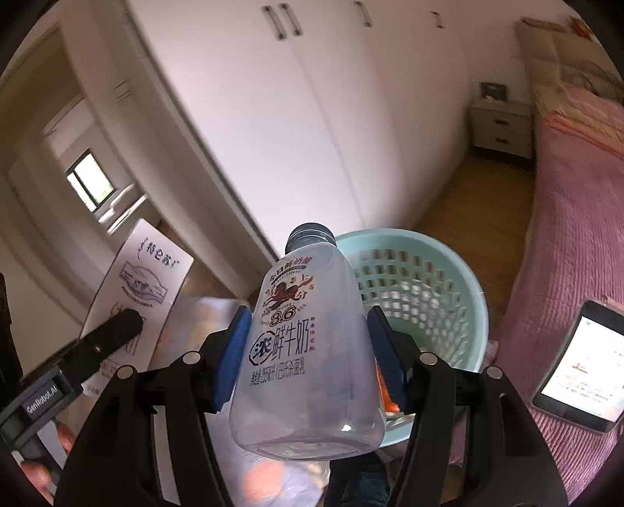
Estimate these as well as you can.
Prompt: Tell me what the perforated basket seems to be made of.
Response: plastic

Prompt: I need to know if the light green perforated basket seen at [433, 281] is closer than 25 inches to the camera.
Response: yes

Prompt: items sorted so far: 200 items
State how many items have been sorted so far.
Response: 200 items

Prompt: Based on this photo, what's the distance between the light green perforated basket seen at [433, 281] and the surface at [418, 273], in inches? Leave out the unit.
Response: 1.1

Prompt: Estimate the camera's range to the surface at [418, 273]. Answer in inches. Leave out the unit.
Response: 12.2

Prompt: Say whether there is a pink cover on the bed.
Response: yes

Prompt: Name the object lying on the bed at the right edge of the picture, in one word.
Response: phone

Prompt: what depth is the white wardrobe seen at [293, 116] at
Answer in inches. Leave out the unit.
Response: 22.1

